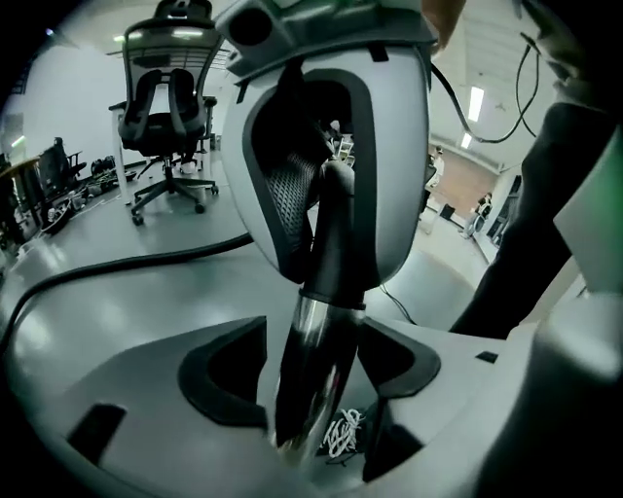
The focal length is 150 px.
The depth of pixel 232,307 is 0.40 m.
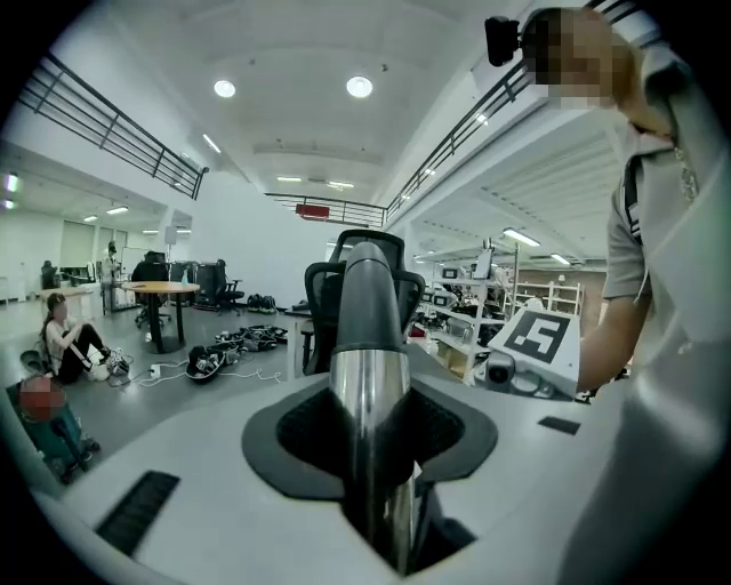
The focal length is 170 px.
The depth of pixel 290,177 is 7.23 m.
